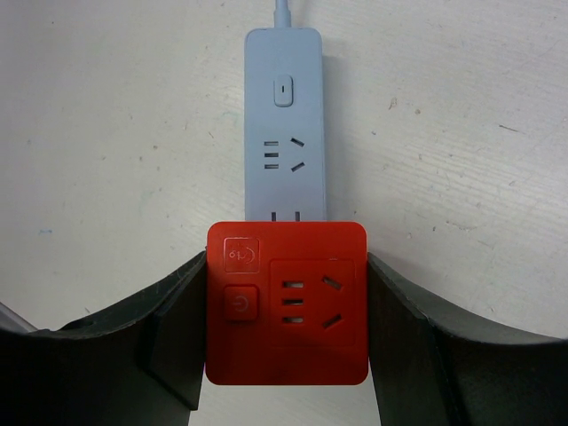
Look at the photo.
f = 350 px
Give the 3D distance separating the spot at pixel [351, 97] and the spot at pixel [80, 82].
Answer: 222 millimeters
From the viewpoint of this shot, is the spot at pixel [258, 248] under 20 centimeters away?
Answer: yes
